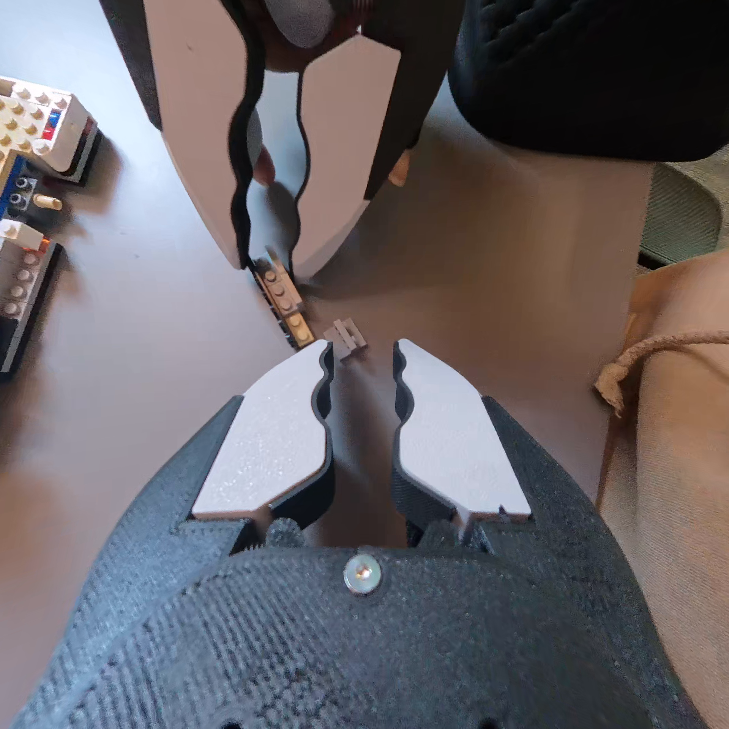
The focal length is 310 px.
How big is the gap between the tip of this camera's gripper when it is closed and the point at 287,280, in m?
0.049

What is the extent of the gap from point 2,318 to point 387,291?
0.573 feet

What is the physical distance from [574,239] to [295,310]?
163 millimetres

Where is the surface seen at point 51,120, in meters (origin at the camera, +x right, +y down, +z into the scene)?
(-0.142, -0.111, 0.139)

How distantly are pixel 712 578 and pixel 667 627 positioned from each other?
26 millimetres

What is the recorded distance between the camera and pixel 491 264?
169 mm

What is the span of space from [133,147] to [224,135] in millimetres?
102

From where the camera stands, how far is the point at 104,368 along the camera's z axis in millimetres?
145

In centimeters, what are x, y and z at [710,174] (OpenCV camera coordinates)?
(127.0, -69.7, 112.1)

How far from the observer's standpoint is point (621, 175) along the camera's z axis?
18.4 cm

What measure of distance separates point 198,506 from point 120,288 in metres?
0.139

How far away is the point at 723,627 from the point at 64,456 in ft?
0.820

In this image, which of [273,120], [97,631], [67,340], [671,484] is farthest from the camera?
[273,120]

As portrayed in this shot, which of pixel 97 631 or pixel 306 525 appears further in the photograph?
pixel 306 525

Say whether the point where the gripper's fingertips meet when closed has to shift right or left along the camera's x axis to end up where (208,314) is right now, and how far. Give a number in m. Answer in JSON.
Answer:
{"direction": "left", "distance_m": 0.077}

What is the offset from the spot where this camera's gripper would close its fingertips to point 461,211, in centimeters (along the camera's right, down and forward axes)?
(5.5, -7.7, 2.8)

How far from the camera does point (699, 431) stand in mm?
120

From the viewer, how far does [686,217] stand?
27.8 centimetres

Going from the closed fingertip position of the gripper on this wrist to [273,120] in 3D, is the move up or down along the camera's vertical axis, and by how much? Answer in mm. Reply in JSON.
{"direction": "up", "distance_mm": 126}

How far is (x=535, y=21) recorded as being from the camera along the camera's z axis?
0.170 metres

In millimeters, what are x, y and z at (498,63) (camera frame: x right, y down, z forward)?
(72, -163, 165)

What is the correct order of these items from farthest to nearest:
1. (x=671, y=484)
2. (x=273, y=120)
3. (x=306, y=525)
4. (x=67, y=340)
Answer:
(x=273, y=120)
(x=67, y=340)
(x=671, y=484)
(x=306, y=525)

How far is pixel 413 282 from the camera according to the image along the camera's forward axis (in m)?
0.164

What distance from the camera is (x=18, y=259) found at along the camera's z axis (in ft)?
0.459

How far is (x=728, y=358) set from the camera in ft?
0.417

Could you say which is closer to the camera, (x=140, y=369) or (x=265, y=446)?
(x=265, y=446)

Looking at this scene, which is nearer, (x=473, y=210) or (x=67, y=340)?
(x=67, y=340)
